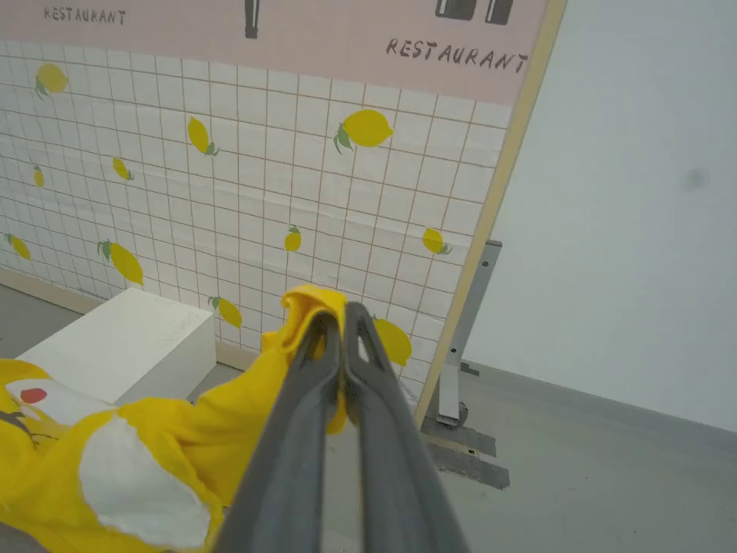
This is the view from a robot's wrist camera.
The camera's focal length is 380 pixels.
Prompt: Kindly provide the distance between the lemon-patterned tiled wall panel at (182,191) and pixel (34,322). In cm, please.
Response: It comes to 59.4cm.

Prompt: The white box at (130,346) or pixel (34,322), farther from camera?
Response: Pixel (34,322) is farther.

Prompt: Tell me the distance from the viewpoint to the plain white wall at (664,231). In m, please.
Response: About 0.686m from the camera.

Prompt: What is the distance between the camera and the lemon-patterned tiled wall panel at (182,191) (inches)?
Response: About 26.1in from the camera.

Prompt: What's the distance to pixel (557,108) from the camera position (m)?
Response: I'd say 0.639m.

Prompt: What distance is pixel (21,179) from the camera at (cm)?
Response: Estimated at 73.8cm.

